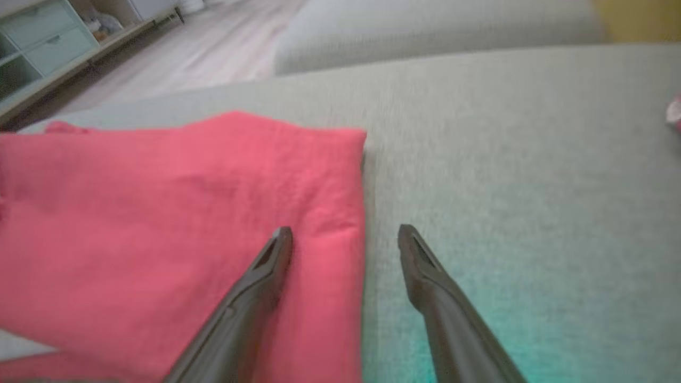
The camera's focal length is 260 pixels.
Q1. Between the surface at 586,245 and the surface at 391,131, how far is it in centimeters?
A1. About 11.2 cm.

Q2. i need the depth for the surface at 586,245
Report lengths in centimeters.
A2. About 9.6 cm.

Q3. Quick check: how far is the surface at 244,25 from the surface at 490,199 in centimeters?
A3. About 235.0 cm.

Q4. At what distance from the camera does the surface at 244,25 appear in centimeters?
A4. About 198.1 cm.

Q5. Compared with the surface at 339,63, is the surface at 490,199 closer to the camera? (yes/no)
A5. Yes.

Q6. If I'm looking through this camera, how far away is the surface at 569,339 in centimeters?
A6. About 7.8 cm.

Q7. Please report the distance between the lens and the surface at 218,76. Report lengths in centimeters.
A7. About 138.8 cm.

